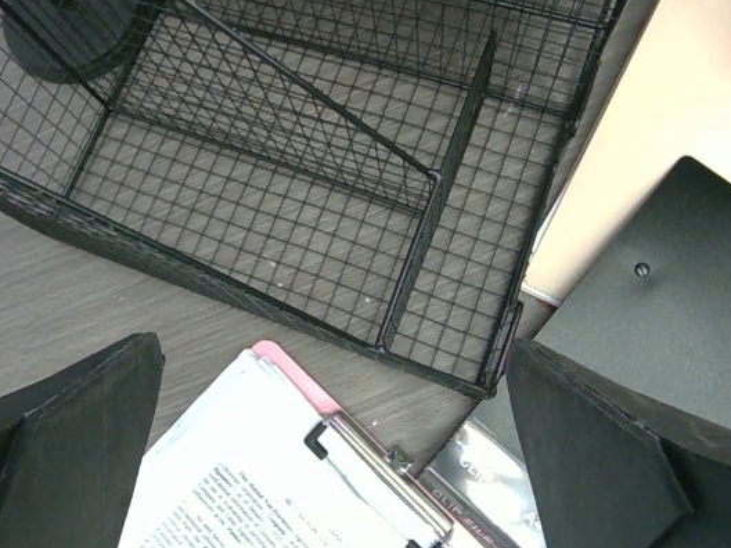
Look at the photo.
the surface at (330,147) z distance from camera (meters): 0.39
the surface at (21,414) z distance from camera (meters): 0.09
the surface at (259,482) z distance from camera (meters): 0.34
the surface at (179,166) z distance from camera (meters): 0.40
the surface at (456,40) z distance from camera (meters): 0.40
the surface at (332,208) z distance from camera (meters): 0.38
